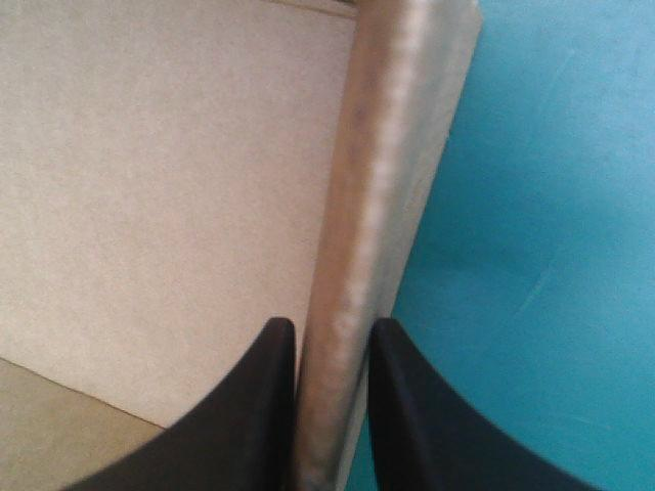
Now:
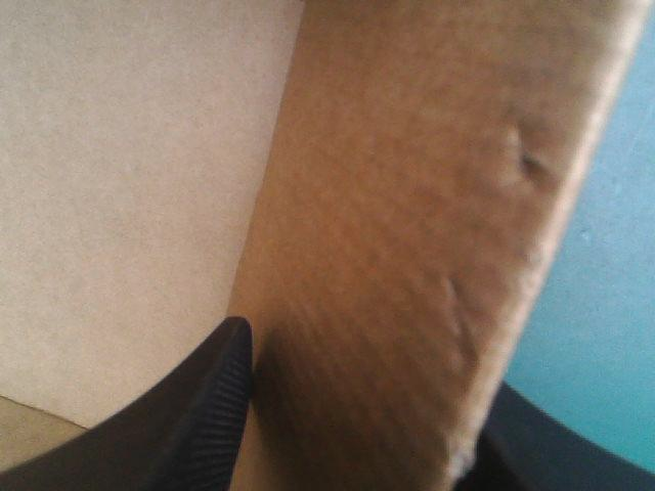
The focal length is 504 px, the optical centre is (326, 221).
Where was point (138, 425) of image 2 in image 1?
on the gripper
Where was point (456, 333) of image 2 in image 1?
moved
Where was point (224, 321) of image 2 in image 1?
on the gripper
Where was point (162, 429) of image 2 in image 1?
on the gripper
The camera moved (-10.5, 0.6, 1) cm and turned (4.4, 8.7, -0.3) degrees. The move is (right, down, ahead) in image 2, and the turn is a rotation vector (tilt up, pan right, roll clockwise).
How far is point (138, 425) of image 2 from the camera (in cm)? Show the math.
Same point in image 1: it moves with the camera, so can't triangulate
Estimated depth ≈ 7.5 cm
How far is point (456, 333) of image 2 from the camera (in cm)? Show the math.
Same point in image 1: it moved, so can't triangulate
Estimated depth ≈ 6.8 cm
